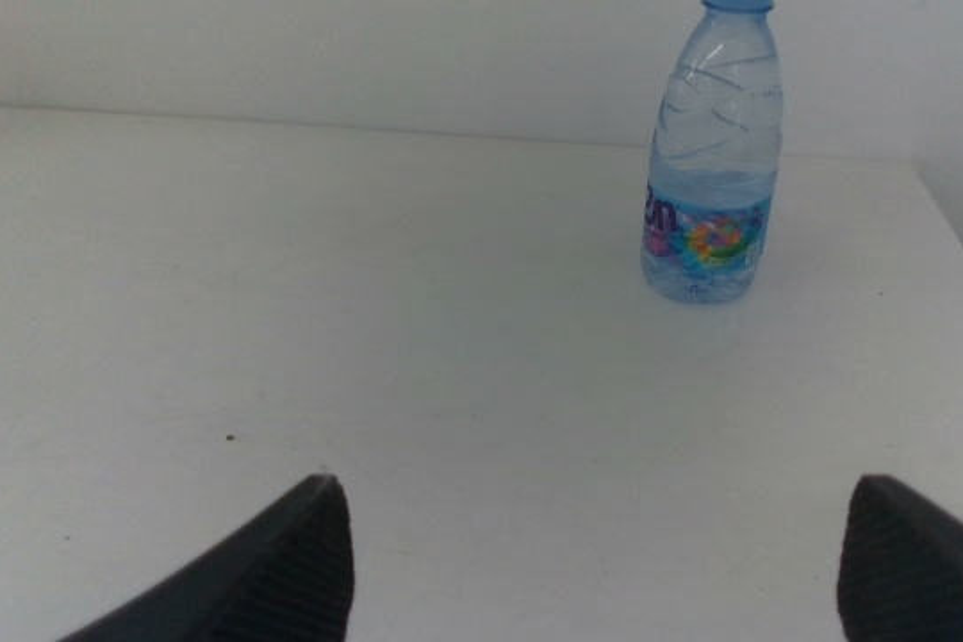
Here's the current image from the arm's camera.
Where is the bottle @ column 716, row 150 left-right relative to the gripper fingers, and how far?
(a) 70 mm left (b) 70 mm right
(b) 70 mm right
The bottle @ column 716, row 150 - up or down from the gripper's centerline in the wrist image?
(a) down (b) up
(b) up
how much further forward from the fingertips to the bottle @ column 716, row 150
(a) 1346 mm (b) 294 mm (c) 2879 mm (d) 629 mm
(b) 294 mm
